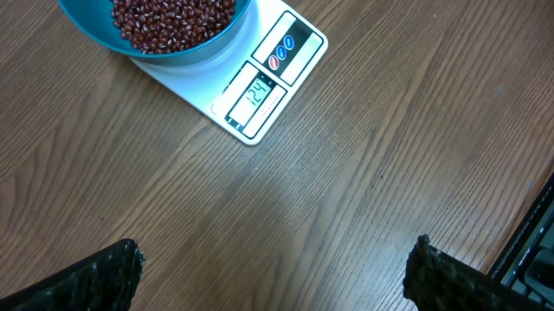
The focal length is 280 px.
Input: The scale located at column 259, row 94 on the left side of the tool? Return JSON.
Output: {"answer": true}
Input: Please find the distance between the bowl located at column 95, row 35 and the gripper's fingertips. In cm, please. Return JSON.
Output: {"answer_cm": 23.2}
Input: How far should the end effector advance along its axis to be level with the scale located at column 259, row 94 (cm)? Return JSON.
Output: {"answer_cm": 23.2}
